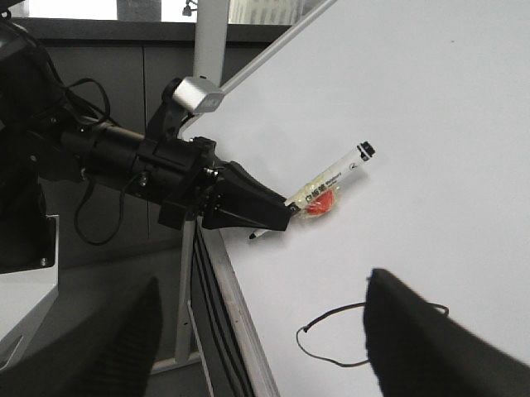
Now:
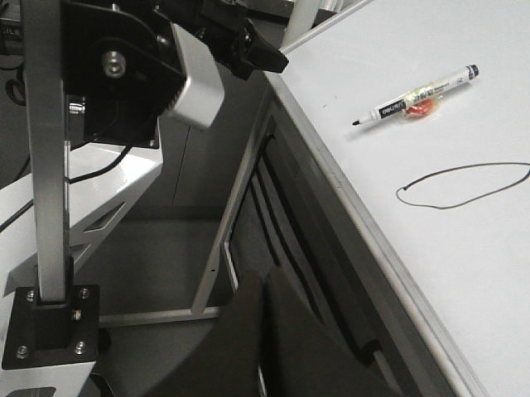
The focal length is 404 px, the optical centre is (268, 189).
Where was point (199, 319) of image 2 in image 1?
[187, 363]
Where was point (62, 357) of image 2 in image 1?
out of view
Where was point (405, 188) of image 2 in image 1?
[305, 330]
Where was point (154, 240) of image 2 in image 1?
[135, 281]
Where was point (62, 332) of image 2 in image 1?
out of view
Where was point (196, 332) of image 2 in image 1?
[185, 378]
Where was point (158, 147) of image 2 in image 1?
[54, 263]
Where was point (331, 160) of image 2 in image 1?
[232, 279]
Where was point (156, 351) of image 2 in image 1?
out of view
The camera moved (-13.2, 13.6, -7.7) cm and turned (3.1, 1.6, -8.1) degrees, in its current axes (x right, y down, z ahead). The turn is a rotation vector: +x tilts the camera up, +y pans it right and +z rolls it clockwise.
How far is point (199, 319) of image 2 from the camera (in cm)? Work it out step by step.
Same point in image 1: (187, 363)
Lens distortion: small
With the camera's turn undone = (187, 363) rotated by (-3.1, -1.6, 8.1) degrees = (147, 376)
Shift in y = 376 − 319 = 57 px
Pixels from centre = 376 − 189 = 187 px
Depth = (focal length × move down − pixels from centre × move ahead) / shift = (404 × 13.6 − 187 × (-7.7)) / 57 = (5494.4 − (-1439.9)) / 57 = 6934.3 / 57 = 121.7 cm
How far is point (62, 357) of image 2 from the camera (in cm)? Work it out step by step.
Same point in image 1: out of view, so can't triangulate
Estimated depth ≈ 32.5 cm
